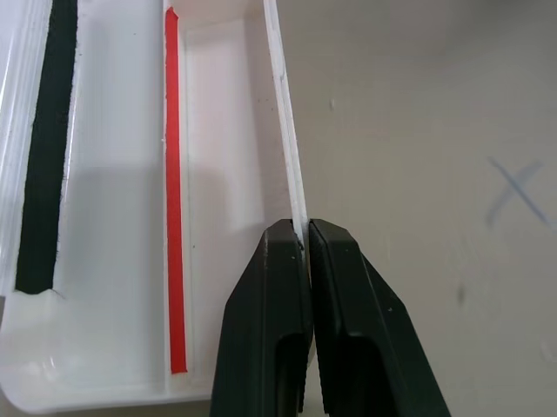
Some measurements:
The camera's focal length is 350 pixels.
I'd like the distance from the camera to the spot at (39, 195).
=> It's 0.115 m away.
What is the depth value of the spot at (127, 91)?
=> 0.135 m.
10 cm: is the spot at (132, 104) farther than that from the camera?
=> Yep.
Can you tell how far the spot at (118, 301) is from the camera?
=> Somewhere near 0.108 m.
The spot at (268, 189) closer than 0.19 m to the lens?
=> Yep.
